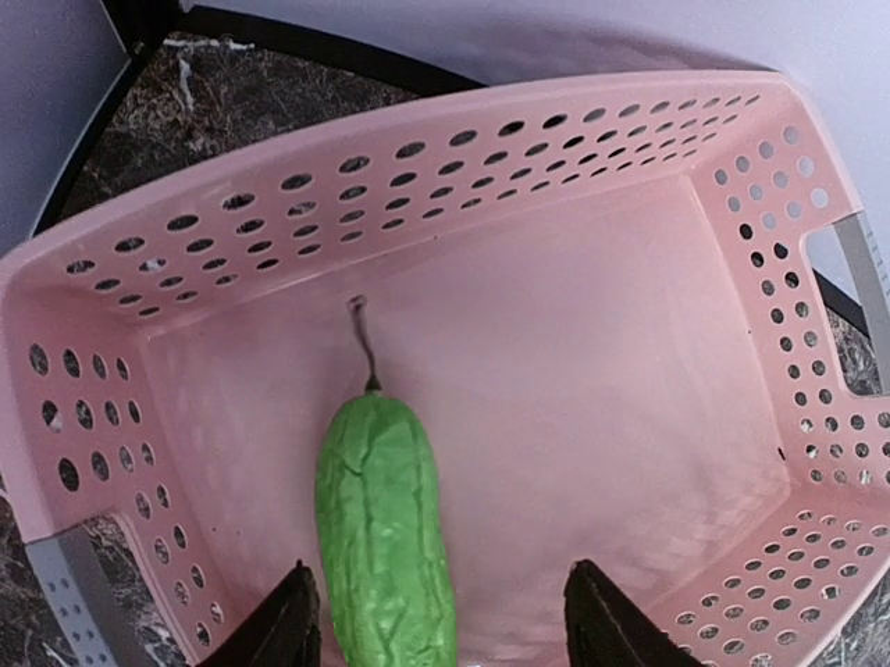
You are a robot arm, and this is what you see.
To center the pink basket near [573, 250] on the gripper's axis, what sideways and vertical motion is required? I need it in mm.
right by 57 mm, up by 40 mm
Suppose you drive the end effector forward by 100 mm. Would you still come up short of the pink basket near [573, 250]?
yes
